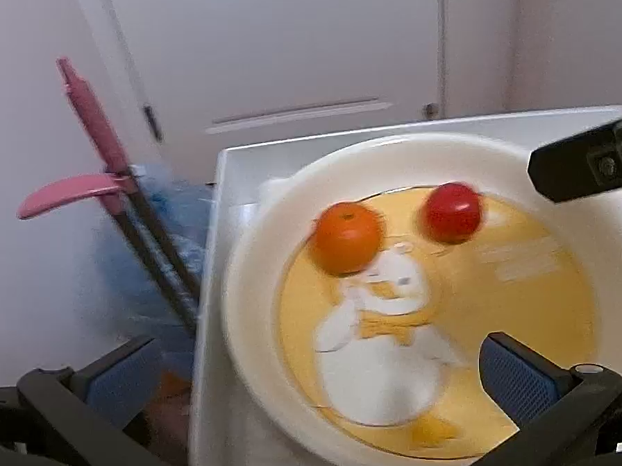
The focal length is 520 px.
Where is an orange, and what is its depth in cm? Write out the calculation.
Position in the image: (348, 234)
Edge pixels: (344, 274), (351, 202)
Span in the image = √((351 − 344)² + (274 − 202)²) = 72 px
Real span ≈ 3.5 cm
Depth = focal length × real span / span in the image = 520 × 3.5 / 72 = 25.3 cm
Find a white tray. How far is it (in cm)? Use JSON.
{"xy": [225, 451], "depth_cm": 19.6}
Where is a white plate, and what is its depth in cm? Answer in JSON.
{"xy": [418, 159], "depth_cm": 29.2}
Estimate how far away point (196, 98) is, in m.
1.239
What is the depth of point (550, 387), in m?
0.097
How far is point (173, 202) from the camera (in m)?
0.841
